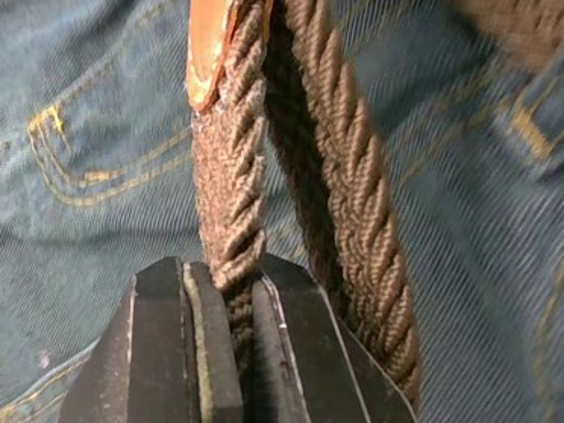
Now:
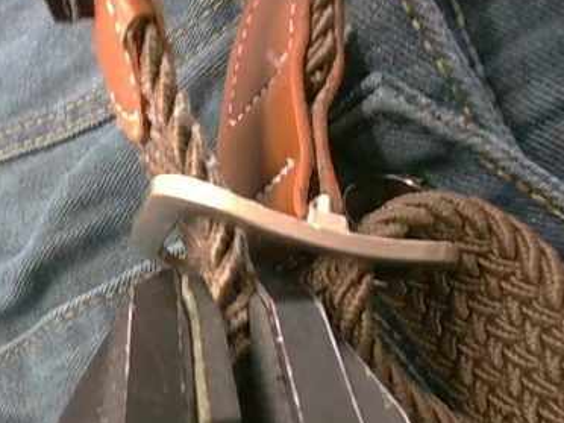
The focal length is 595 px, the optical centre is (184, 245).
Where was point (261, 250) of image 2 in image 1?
moved
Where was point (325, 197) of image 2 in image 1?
moved
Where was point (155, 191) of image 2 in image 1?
moved
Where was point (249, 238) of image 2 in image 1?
moved
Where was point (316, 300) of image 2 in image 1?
on the gripper
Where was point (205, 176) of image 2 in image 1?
moved
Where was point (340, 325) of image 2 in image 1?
on the gripper
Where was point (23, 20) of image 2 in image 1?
out of view
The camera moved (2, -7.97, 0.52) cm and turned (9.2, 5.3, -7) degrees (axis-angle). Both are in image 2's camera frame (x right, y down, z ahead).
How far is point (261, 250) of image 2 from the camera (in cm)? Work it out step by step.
Match in image 1: it moved, so can't triangulate
Depth by eye ≈ 8.1 cm
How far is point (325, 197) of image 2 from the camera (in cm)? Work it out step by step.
Match in image 1: it moved, so can't triangulate
Depth by eye ≈ 8.2 cm
